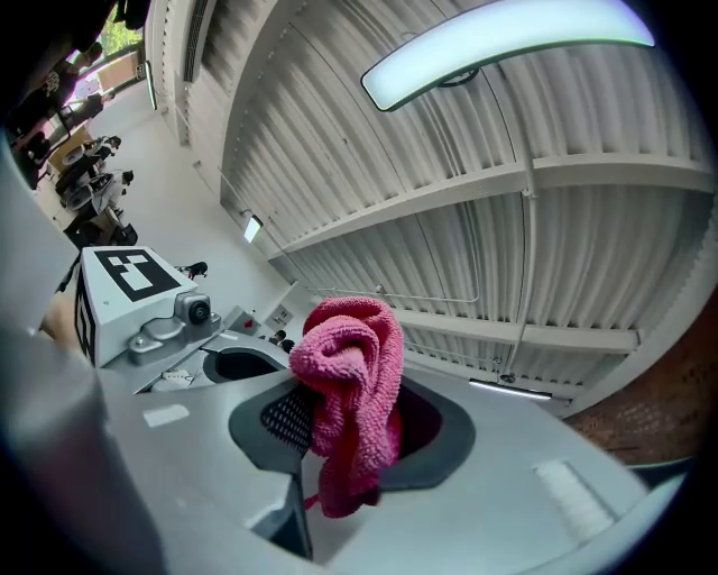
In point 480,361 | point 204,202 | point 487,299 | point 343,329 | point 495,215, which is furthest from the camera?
point 204,202

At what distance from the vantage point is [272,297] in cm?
360.4

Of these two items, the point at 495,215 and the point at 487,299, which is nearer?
the point at 495,215

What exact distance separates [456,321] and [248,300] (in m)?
3.717

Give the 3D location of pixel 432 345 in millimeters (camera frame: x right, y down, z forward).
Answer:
(1255, 1011, 2561)

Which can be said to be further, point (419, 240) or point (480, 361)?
point (480, 361)

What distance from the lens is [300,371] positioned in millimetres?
66

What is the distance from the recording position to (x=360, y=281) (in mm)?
2402

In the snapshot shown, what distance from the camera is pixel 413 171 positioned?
957 millimetres

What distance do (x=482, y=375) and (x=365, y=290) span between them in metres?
2.405

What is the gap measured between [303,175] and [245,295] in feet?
9.302

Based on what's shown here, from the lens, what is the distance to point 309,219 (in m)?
1.983

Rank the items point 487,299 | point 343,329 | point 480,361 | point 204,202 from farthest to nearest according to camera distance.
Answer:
point 204,202, point 480,361, point 487,299, point 343,329

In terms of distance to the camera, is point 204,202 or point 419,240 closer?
point 419,240

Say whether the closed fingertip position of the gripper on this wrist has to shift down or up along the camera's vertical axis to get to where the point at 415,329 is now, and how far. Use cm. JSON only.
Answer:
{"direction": "down", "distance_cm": 65.1}

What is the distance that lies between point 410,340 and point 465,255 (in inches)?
84.56

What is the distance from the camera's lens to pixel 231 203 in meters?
2.967

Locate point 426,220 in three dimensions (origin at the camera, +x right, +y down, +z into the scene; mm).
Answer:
(528, -465, 1170)

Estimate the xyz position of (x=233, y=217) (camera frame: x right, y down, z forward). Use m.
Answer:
(-2.600, -1.414, 3.068)

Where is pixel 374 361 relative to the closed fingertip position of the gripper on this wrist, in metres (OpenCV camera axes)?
(0.016, -0.017, -0.031)

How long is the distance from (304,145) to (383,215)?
37.11 inches

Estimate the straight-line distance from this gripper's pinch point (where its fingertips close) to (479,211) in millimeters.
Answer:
1221

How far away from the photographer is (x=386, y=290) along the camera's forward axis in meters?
2.184

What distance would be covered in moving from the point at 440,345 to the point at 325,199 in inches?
100.68

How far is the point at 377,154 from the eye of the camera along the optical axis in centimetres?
98.9

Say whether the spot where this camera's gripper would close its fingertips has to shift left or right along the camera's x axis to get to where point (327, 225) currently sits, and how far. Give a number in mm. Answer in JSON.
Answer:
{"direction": "left", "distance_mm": 310}

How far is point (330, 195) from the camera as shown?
151.2 cm
